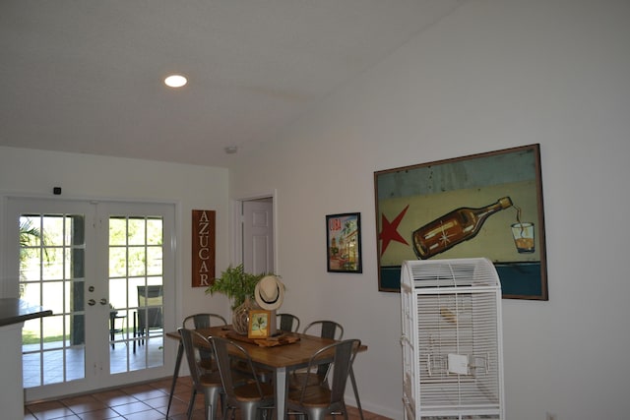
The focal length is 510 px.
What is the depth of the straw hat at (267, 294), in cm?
387.9
